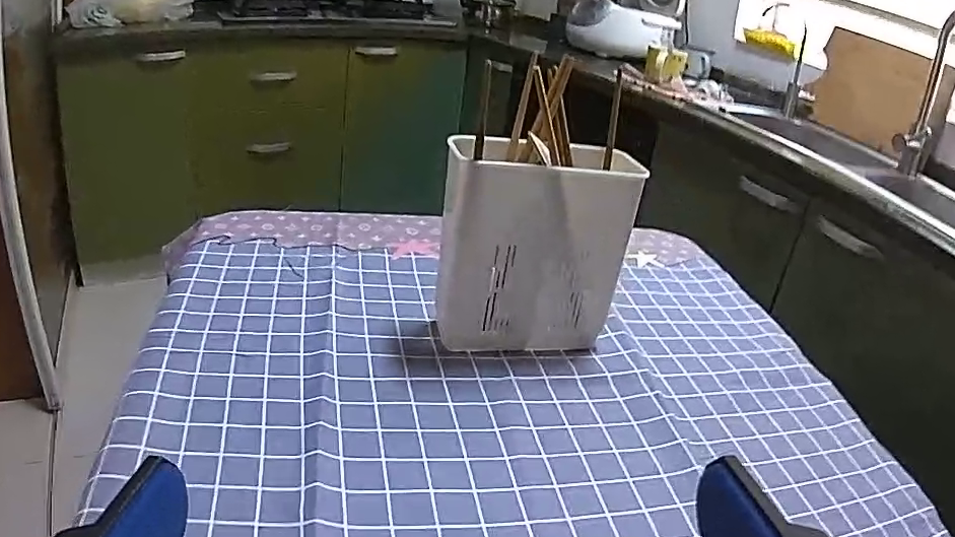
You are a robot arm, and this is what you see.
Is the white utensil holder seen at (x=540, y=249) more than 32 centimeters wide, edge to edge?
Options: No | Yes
No

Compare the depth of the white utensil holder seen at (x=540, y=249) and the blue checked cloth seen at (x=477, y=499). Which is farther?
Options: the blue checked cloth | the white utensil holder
the white utensil holder

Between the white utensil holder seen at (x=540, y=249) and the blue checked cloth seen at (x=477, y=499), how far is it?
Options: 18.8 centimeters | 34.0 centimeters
18.8 centimeters

